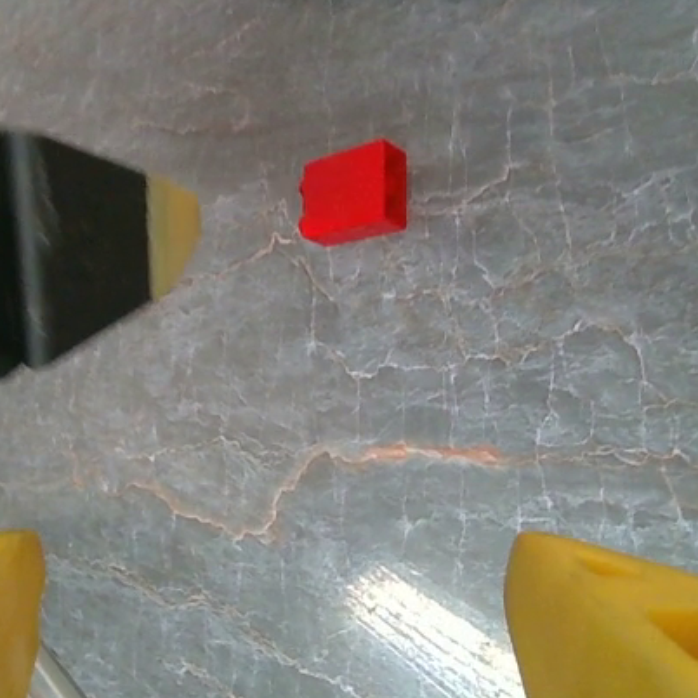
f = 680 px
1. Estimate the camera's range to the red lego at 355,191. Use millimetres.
Maybe 252 mm.
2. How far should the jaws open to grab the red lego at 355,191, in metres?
Something like 0.043 m.
